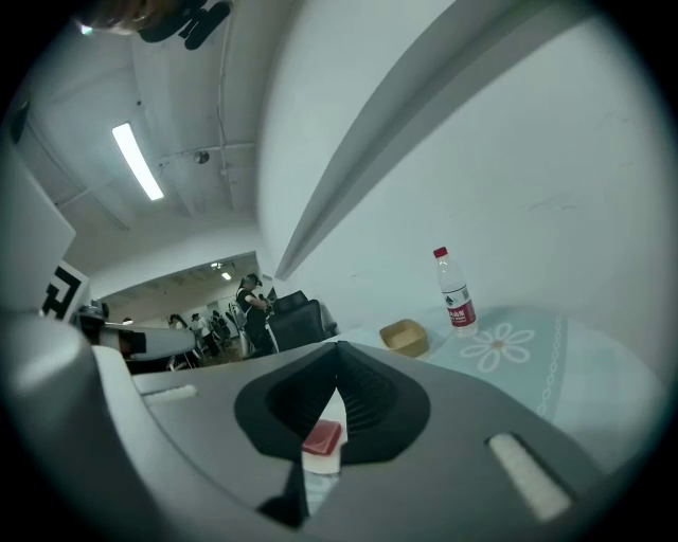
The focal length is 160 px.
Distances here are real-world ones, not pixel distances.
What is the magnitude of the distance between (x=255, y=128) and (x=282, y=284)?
2.644 m

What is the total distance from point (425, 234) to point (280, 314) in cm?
144.5

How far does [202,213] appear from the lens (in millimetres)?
2647

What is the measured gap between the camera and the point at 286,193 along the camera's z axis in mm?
1179

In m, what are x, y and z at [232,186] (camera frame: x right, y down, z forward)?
(-1.887, -1.437, 2.347)

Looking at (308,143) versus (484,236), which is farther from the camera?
(308,143)

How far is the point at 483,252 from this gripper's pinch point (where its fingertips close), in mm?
541

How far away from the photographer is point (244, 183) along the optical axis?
2.410 meters

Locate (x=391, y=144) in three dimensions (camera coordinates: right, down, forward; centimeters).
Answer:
(21.1, -50.1, 53.7)

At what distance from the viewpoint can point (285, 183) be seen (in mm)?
1161

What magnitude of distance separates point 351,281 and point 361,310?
0.703 ft

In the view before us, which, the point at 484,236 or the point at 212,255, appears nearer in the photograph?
the point at 484,236

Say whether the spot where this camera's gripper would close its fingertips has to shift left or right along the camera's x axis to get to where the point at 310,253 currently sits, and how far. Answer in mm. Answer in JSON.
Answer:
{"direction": "left", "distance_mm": 266}

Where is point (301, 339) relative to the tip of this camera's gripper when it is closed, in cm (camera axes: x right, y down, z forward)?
(-34.6, 61.4, 129.3)

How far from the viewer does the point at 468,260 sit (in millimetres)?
437

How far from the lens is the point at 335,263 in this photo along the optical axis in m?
1.171

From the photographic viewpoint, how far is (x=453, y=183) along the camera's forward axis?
409mm

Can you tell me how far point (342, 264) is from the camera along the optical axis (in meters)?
1.091

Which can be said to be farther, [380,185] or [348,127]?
[380,185]

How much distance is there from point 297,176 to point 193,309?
5.210 meters

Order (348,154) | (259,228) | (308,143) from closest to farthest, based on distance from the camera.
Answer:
1. (348,154)
2. (308,143)
3. (259,228)

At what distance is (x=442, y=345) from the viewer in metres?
0.336

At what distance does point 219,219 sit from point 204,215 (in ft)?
1.143

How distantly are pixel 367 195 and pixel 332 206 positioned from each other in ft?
1.079

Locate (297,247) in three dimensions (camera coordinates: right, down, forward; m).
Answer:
(-0.453, -0.224, 1.681)

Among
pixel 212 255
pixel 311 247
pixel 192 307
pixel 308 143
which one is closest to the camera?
pixel 308 143

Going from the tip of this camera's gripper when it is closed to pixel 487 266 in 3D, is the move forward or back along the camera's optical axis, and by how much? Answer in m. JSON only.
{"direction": "forward", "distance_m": 0.282}
